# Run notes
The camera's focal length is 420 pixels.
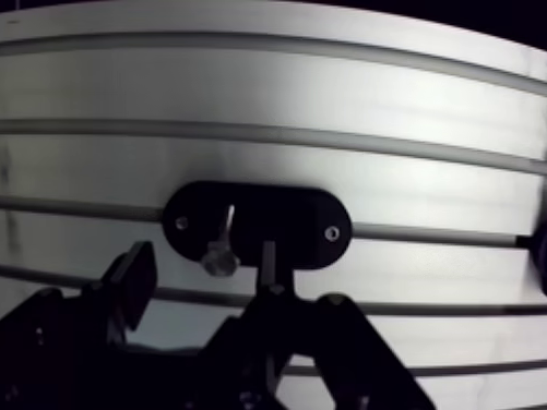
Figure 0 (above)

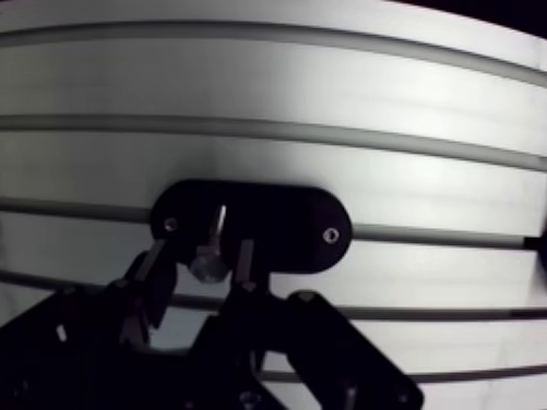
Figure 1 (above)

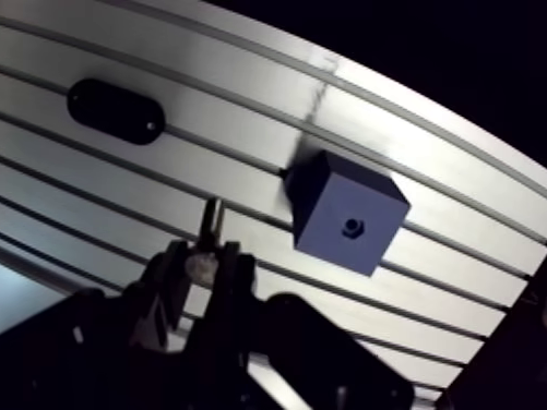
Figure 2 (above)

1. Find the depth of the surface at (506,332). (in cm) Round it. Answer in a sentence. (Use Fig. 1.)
The photo places the surface at (506,332) at a depth of 24 cm.
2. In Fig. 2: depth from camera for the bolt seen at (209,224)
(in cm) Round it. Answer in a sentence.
The scene depth at the bolt seen at (209,224) is 18 cm.
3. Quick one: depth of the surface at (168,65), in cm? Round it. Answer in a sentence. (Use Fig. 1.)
The distance from the camera to the surface at (168,65) is 20 cm.
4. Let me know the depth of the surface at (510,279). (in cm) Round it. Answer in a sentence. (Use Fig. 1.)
From where the picture was taken, the surface at (510,279) is about 23 cm away.
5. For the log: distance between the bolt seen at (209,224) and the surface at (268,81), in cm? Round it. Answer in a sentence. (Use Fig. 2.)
The 3D distance between the bolt seen at (209,224) and the surface at (268,81) comes to 22 cm.
